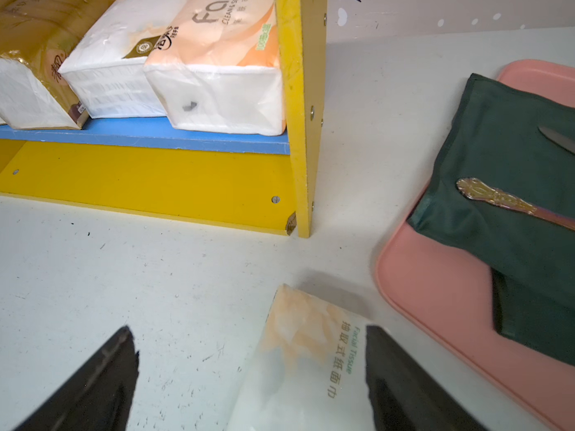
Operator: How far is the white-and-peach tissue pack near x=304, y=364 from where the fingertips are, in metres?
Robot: 0.12
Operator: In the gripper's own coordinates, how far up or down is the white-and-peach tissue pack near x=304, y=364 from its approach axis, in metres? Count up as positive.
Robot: -0.10
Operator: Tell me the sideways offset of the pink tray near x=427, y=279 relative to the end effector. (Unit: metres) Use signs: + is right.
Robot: 0.17
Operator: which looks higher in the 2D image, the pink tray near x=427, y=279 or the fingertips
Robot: the pink tray near x=427, y=279
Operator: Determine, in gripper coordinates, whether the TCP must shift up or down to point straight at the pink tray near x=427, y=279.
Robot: down
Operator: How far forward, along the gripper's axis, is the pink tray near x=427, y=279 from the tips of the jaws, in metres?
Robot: 0.13
